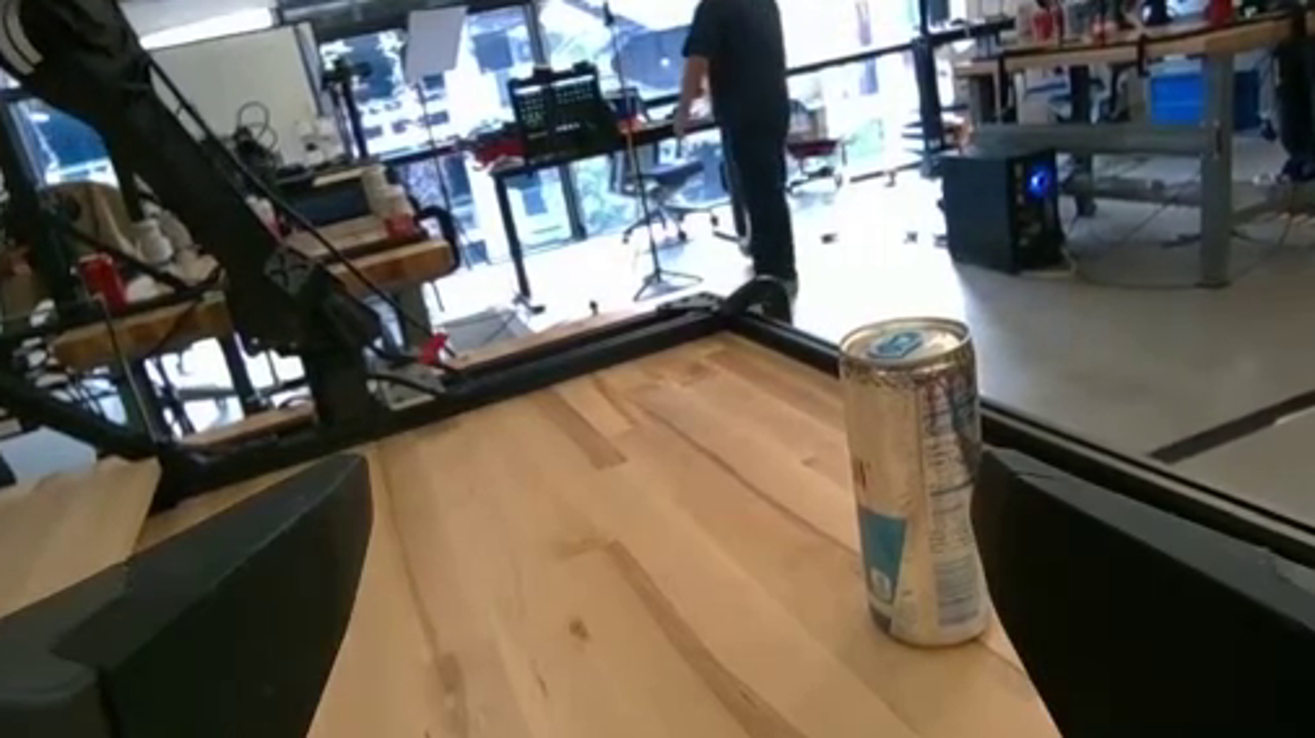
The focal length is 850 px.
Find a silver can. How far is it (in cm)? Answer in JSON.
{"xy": [908, 357], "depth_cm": 32.5}
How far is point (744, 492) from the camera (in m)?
0.53
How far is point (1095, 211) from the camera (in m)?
4.02
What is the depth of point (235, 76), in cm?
215.8
